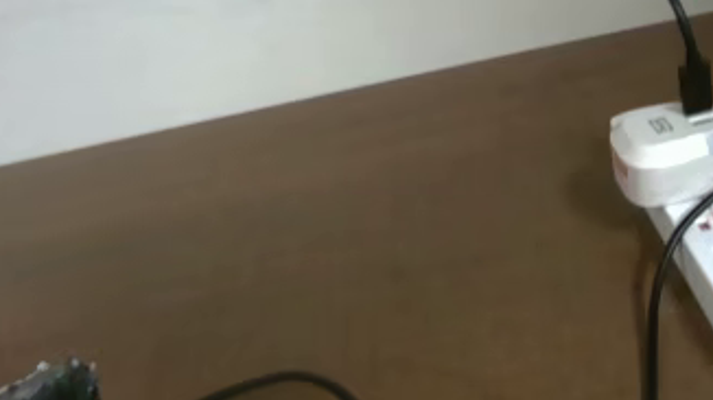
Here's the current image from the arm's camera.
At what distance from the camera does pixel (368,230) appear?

442 mm.

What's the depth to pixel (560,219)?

402 mm.

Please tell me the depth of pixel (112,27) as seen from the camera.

599 mm.

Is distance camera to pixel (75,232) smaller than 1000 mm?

Yes.

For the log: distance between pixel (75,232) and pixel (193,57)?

175 mm.

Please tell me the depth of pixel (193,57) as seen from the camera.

613 mm.

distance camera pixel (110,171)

603 mm.

